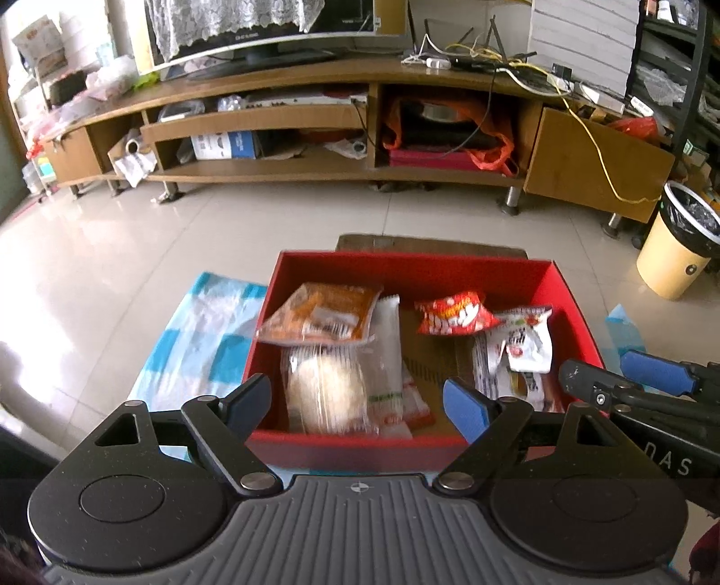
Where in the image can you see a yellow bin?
(675, 252)

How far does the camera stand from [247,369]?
0.743 ft

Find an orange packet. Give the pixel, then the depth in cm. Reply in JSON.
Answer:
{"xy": [321, 315], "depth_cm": 25.2}

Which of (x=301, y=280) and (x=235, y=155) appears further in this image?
(x=235, y=155)

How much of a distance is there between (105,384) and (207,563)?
0.778m

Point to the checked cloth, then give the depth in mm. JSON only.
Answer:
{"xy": [202, 337], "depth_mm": 327}

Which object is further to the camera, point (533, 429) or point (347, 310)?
point (347, 310)

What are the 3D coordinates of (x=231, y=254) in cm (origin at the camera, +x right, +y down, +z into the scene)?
(-33.0, -12.8, 81.8)

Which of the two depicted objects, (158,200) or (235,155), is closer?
(235,155)

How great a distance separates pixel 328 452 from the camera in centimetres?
20.0

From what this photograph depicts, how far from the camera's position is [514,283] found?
0.329 metres

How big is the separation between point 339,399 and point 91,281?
100.2 centimetres

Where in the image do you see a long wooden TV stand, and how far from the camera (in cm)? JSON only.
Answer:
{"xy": [314, 85], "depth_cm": 71.5}

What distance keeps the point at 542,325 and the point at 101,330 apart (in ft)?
3.010

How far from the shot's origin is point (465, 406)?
11.4 centimetres

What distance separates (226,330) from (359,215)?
63.9cm

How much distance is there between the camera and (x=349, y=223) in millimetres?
877

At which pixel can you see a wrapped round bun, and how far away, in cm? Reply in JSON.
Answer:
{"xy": [324, 395], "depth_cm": 22.3}

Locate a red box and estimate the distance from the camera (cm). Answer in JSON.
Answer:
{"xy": [405, 263], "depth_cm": 31.8}

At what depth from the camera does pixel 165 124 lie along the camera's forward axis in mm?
754

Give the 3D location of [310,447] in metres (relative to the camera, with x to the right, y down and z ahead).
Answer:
(-0.030, 0.089, 0.196)

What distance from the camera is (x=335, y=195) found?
96.5 cm

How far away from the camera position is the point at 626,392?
0.099 meters
